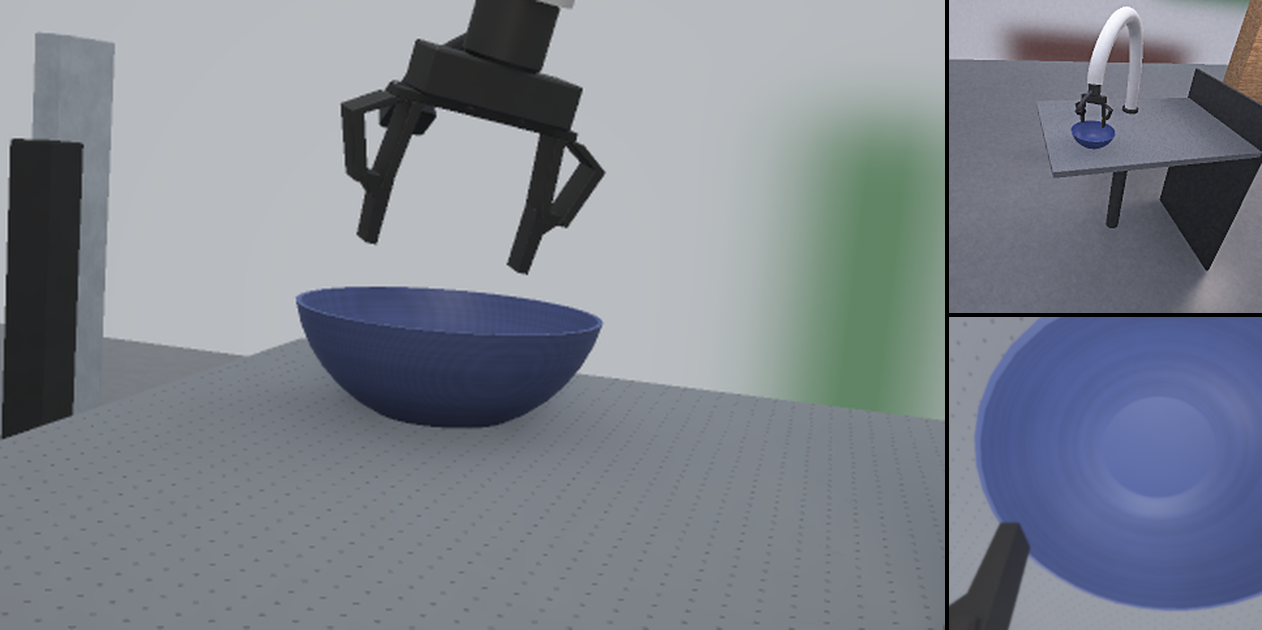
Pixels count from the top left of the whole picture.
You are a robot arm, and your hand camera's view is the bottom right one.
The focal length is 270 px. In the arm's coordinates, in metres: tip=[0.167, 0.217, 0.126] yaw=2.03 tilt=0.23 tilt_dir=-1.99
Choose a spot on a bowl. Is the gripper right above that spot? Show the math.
Bowl: pixel (1174, 439)
Where the gripper would land: (1156, 437)
Gap right in the picture ≈ 0.013 m
Gap up in the picture ≈ -0.001 m
Picture right, in the arm's axes = (cos(yaw), sin(yaw)) = (cos(2.03), sin(2.03)) = (-0.443, 0.896)
Picture up, in the arm's axes = (-sin(yaw), cos(yaw)) = (-0.896, -0.443)
Move = gap right × picture right + gap up × picture up = 0.013 × (-0.443, 0.896) + (-0.001) × (-0.896, -0.443) = (-0.005, 0.012) m
New position = tip + move = (0.167, 0.217) + (-0.005, 0.012) = (0.162, 0.229) m
Distance to move = √((-0.005)² + 0.012²) = 0.013 m
Lined up (within 0.02 m)? 0.013 < 0.02, so yes
